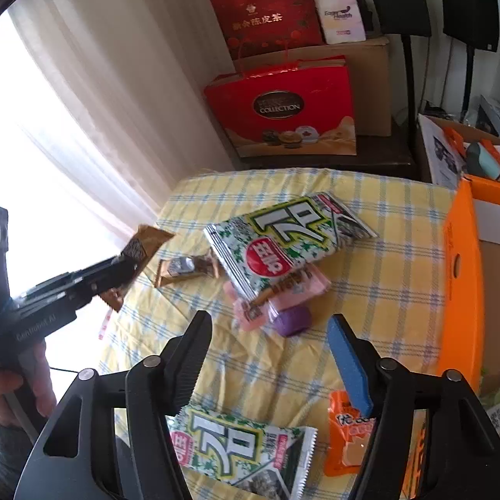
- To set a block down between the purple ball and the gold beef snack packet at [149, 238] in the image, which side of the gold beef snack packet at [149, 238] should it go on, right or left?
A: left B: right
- B
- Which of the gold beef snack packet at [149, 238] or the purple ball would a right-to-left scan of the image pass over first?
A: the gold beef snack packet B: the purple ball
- B
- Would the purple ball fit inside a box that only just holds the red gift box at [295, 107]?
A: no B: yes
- B
